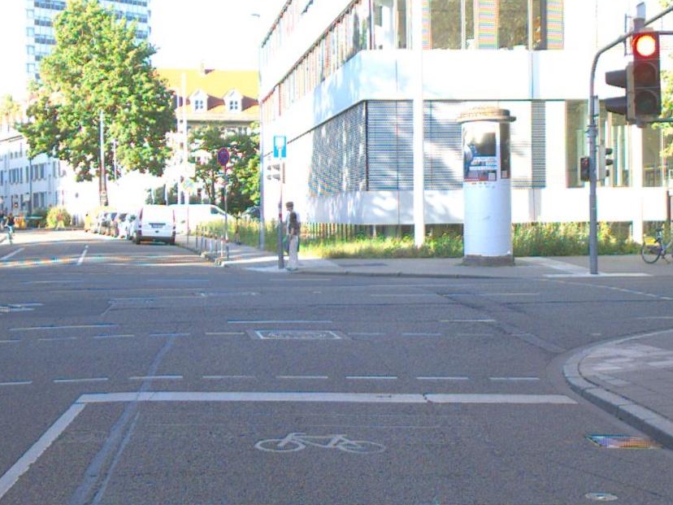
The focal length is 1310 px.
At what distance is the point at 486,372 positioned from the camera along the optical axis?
13.3 m

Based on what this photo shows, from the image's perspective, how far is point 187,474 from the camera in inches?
315

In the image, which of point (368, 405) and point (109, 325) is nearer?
point (368, 405)

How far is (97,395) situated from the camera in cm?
1134

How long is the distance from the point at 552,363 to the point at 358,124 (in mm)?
35521

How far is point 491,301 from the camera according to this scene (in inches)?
877

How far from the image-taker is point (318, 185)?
62.0m

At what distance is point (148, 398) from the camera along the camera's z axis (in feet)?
36.7

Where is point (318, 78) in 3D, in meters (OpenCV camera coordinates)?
(-0.85, -7.83, 61.68)

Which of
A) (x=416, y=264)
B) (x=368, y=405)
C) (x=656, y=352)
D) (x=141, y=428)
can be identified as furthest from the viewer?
(x=416, y=264)

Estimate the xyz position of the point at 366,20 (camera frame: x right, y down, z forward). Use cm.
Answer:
(109, -794, 4697)

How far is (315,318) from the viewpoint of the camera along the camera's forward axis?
19.1m

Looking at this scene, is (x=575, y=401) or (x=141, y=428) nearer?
(x=141, y=428)

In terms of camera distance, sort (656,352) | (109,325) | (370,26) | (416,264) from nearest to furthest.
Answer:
(656,352), (109,325), (416,264), (370,26)

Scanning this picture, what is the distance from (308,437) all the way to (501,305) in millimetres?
12478

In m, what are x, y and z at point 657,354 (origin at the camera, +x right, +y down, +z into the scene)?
(3.46, 1.04, 14.17)

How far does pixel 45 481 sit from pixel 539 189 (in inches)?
1623

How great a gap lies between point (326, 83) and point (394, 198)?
38.1ft

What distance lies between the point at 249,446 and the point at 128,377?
398 cm

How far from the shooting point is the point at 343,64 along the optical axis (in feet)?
175

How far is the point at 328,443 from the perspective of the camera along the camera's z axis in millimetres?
8944

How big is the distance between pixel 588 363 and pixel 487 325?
4404 millimetres

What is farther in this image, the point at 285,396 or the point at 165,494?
the point at 285,396
